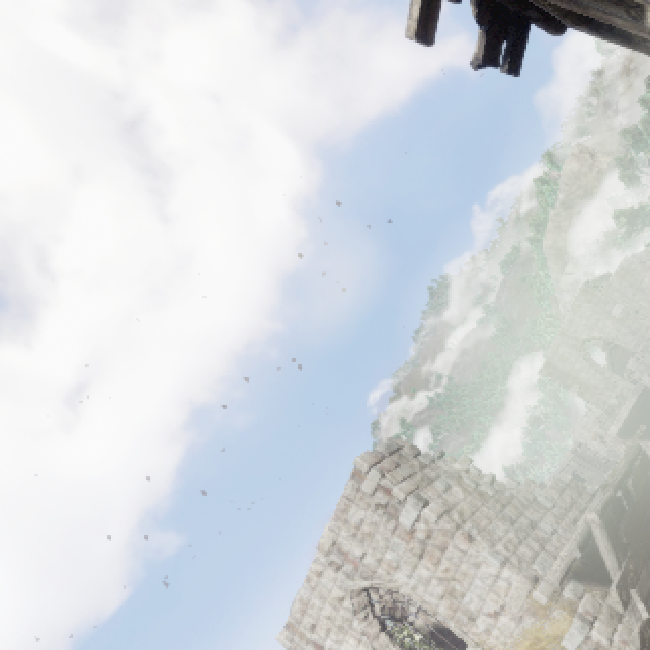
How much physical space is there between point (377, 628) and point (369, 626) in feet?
0.71

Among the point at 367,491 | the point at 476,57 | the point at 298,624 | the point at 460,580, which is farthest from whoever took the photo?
the point at 298,624

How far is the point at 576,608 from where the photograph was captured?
1339 centimetres

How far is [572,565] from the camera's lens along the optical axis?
1453 cm

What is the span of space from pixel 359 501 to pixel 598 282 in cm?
2646

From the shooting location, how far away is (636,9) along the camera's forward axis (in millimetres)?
6808

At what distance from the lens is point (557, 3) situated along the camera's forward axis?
748cm

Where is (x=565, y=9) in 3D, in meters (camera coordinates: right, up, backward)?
(3.28, 4.25, -8.18)

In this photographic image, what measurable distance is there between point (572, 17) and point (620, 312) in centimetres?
2862

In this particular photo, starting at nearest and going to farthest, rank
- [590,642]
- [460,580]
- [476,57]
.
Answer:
[476,57]
[590,642]
[460,580]

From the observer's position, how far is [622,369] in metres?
45.4

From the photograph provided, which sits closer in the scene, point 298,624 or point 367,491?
point 367,491

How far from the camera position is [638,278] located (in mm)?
33347

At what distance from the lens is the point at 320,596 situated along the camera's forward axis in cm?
1699

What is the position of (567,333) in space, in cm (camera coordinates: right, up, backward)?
(1418, -41, -3593)

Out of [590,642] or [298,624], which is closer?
[590,642]

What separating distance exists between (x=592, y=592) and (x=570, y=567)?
2.15ft

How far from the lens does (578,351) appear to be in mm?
35769

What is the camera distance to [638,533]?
14.5 metres

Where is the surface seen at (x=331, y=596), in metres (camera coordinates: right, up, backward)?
(0.31, -6.79, -16.79)

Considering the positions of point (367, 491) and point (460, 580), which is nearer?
point (460, 580)

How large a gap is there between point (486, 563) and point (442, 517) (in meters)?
1.38

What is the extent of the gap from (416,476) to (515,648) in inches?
167
